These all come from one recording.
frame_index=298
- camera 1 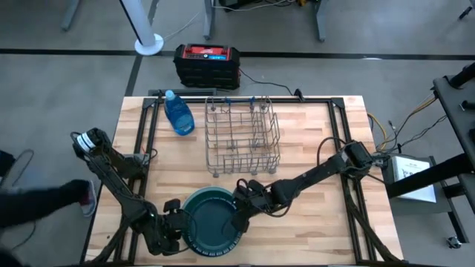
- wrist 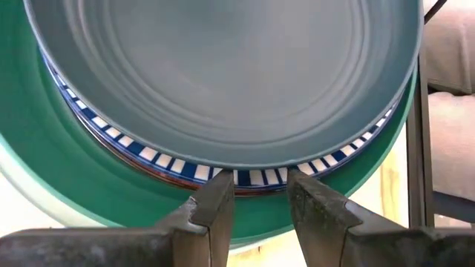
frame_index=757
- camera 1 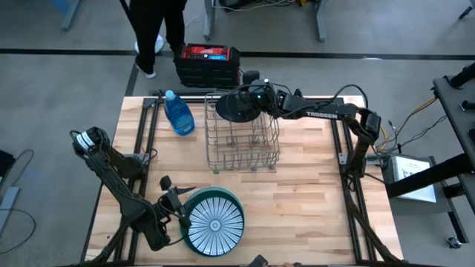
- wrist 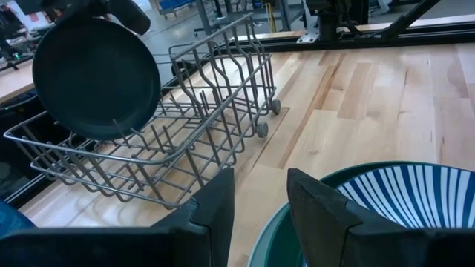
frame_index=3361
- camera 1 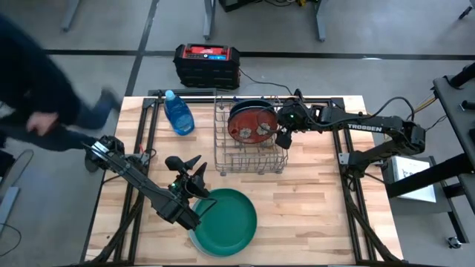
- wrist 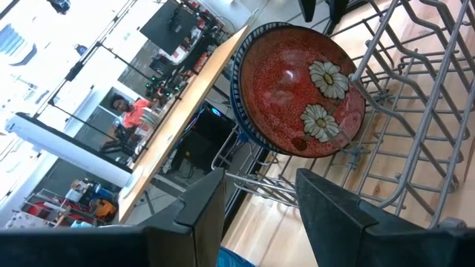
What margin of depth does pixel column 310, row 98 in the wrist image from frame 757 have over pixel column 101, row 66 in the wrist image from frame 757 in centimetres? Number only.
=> 9.3
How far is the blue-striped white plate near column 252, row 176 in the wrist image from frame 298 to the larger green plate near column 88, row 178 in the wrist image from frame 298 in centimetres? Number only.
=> 8.3
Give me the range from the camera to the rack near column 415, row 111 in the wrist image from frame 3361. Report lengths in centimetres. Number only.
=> 32.6
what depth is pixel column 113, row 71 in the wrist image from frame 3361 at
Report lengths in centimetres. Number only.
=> 291.3
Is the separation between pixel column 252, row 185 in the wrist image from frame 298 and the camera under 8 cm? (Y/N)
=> N
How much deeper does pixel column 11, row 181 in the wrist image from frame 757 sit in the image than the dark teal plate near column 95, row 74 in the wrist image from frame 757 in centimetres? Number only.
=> 142.6
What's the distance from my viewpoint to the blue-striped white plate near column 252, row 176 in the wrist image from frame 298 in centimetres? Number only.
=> 11.4
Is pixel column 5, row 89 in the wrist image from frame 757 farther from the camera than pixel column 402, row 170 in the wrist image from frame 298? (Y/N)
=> Y
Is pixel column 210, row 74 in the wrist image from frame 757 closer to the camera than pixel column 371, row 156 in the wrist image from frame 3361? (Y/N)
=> N
